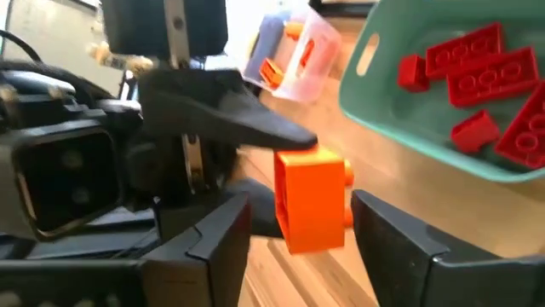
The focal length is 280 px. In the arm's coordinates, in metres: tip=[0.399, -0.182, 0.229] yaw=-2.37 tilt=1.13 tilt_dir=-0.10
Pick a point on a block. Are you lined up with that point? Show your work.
Block: pixel (311, 202)
Going straight down, the gripper lands at: (304, 201)
Gap right in the picture ≈ 0.004 m
Gap up in the picture ≈ -0.001 m
Picture right, in the arm's axes = (cos(yaw), sin(yaw)) = (cos(-2.37), sin(-2.37)) = (-0.717, -0.697)
Picture up, in the arm's axes = (-sin(yaw), cos(yaw)) = (0.697, -0.717)
Move = gap right × picture right + gap up × picture up = 0.004 × (-0.717, -0.697) + (-0.001) × (0.697, -0.717) = (-0.004, -0.002) m
New position = tip + move = (0.399, -0.182) + (-0.004, -0.002) = (0.395, -0.184) m
Distance to move = √((-0.004)² + (-0.002)²) = 0.004 m
Lined up (within 0.02 m)? 0.004 < 0.02, so yes
